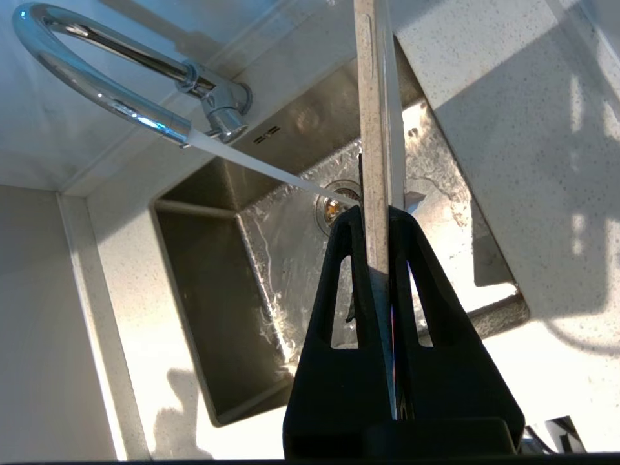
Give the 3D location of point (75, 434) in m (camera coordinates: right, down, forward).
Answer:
(-0.392, 0.339, 0.725)

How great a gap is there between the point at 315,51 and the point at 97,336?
2.083ft

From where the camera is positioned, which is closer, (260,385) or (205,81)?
(205,81)

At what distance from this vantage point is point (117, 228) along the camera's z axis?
805 millimetres

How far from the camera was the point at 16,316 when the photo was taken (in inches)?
28.68

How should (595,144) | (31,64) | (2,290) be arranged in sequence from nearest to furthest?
(595,144), (31,64), (2,290)

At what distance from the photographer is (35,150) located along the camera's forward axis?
67.7cm

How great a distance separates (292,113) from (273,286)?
1.254 feet

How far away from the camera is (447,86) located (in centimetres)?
49.0

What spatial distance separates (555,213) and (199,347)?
1.870ft

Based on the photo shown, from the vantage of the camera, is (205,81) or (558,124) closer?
(558,124)

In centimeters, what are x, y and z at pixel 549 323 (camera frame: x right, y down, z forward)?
(24.3, 9.3, 41.0)

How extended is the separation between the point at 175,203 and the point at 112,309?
0.226 m

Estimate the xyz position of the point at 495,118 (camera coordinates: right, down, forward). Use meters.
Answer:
(0.207, -0.127, 0.455)

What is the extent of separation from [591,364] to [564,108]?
260 mm

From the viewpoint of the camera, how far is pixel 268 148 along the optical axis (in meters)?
0.707

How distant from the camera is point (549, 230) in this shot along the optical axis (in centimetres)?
41.6

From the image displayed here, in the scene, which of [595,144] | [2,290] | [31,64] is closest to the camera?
[595,144]

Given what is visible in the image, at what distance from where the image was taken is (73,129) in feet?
2.153

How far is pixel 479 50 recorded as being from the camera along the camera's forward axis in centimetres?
47.2

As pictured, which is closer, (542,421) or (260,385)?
(542,421)

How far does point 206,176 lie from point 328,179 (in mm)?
228

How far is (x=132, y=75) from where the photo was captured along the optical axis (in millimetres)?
593
